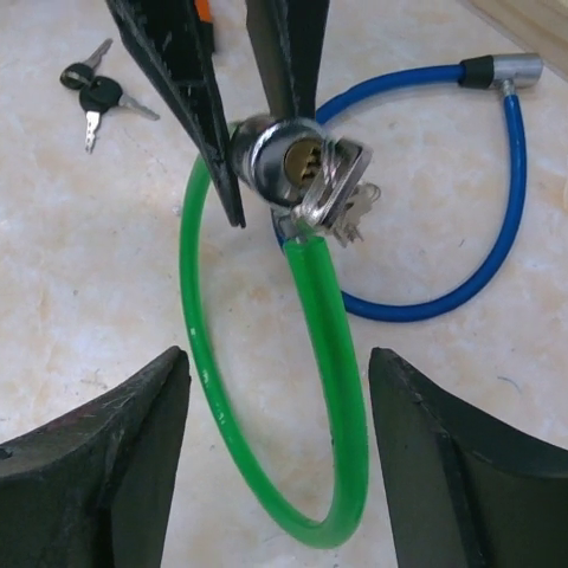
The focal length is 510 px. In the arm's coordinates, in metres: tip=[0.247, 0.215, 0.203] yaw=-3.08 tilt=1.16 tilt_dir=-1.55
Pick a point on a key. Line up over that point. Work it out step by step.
Key: pixel (78, 73)
Where the gripper would land: (261, 403)
Offset right in the picture ≈ -0.141 m
Offset up in the picture ≈ 0.237 m
Picture right, in the arm's axes = (cos(yaw), sin(yaw)) = (cos(-3.08), sin(-3.08)) = (-0.998, -0.062)
Picture up, in the arm's axes = (-sin(yaw), cos(yaw)) = (0.062, -0.998)
Move = offset right × picture right + offset up × picture up = -0.141 × (-0.998, -0.062) + 0.237 × (0.062, -0.998) = (0.155, -0.228) m
New position = tip + move = (0.247, 0.215) + (0.155, -0.228) = (0.402, -0.013) m
Distance to move = √(0.155² + (-0.228)²) = 0.276 m
Lined up to begin with (within 0.02 m)? 0.276 ≥ 0.02, so no
